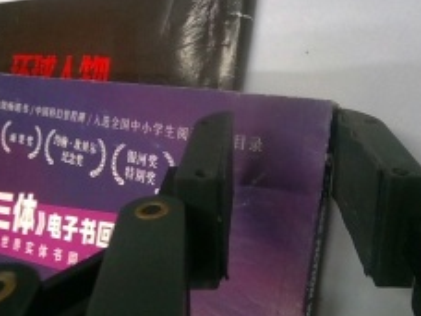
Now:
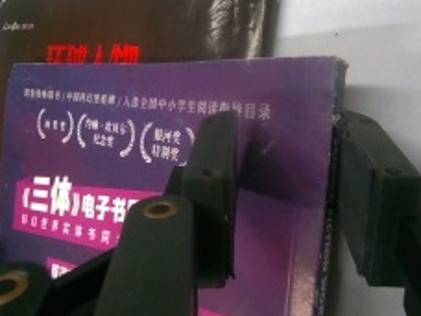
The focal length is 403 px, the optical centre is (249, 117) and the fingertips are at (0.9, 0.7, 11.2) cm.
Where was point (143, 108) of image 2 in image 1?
[115, 128]
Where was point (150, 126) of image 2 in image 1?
[123, 147]
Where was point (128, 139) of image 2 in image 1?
[98, 159]
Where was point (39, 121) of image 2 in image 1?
[4, 133]
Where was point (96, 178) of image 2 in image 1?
[64, 197]
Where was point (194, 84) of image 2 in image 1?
[173, 107]
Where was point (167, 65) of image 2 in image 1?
[143, 86]
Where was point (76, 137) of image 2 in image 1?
[44, 153]
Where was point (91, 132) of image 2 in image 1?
[59, 149]
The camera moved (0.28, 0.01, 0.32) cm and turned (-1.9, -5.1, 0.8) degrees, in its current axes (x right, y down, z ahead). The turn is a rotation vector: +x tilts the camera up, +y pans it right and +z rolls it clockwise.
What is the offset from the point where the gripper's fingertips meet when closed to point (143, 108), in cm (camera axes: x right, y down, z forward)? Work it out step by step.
Match in image 1: (115, 128)
Lens distortion: small
Without the rotation = (115, 128) rotated by (1.9, 5.1, -0.8) degrees = (154, 116)
Shift in x = 154 − 143 = 11 px
Pixels from centre = 154 − 249 = -95 px
Depth = (focal length × move right − pixels from centre × move ahead) / shift = (403 × 0.28 − (-95) × 0.32) / 11 = (112.84 − (-30.4)) / 11 = 143.24 / 11 = 13.0 cm
Right of the camera = (x − centre x) × depth / focal length = (143 − 249) × 13.0 / 403 = -3.4 cm
Down from the camera = (y − centre y) × depth / focal length = (108 − 117) × 13.0 / 403 = -0.3 cm
Offset = (right, down, depth) − fingertips = (-3.4, -0.3, 13.0) − (0.9, 0.7, 11.2) = (-4.3, -1.0, 1.8) cm
Between the fingers? no
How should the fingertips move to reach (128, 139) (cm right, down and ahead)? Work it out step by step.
Match in image 1: (98, 159)
Lens distortion: small
Without the rotation = (98, 159) rotated by (1.9, 5.1, -0.8) degrees = (139, 146)
Shift in x = 139 − 128 = 11 px
Pixels from centre = 139 − 249 = -110 px
Depth = (focal length × move right − pixels from centre × move ahead) / shift = (403 × 0.28 − (-110) × 0.32) / 11 = (112.84 − (-35.2)) / 11 = 148.04 / 11 = 13.5 cm
Right of the camera = (x − centre x) × depth / focal length = (128 − 249) × 13.5 / 403 = -4.1 cm
Down from the camera = (y − centre y) × depth / focal length = (139 − 117) × 13.5 / 403 = 0.7 cm
Offset = (right, down, depth) − fingertips = (-4.1, 0.7, 13.5) − (0.9, 0.7, 11.2) = (-5.0, 0.0, 2.3) cm
Between the fingers? no
